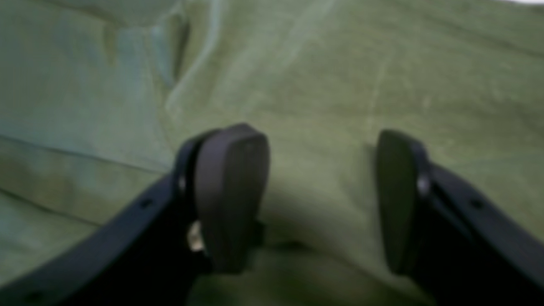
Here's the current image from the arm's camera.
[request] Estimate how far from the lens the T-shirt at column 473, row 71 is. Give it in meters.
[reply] 0.117 meters or so.
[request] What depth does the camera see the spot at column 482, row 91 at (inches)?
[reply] The camera is 4.3 inches from the spot at column 482, row 91.
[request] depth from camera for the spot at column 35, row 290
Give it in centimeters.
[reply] Its depth is about 5.8 centimeters.
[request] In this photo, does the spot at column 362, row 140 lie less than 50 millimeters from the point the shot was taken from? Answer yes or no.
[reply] No.
